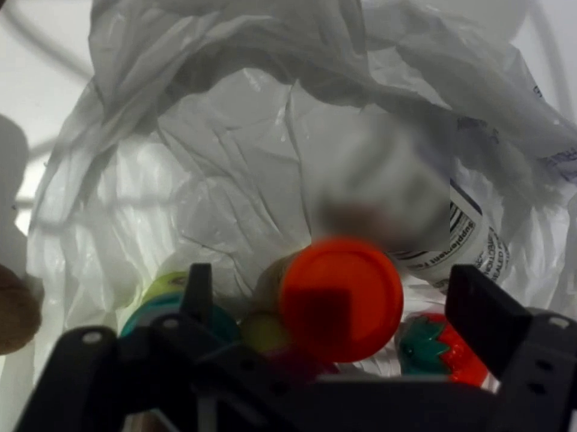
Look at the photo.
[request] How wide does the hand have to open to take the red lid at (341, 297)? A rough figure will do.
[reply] 0.05 m
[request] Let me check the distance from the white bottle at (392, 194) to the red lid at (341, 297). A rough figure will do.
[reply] 0.05 m
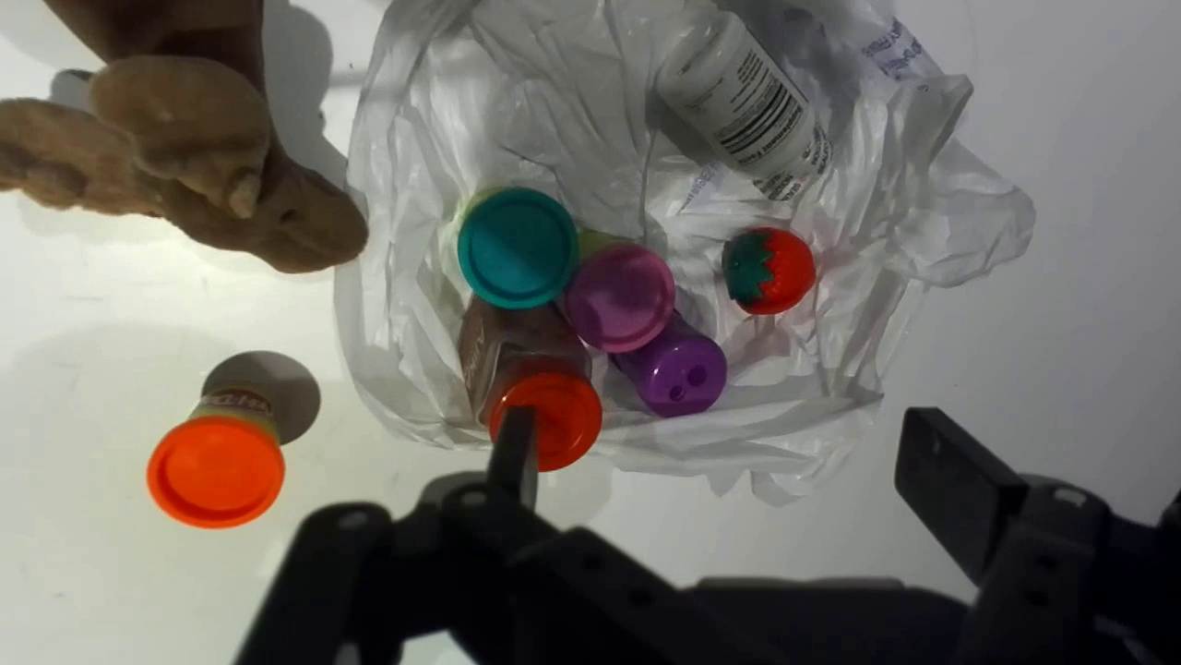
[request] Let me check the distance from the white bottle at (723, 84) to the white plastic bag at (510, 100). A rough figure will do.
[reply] 0.09 m
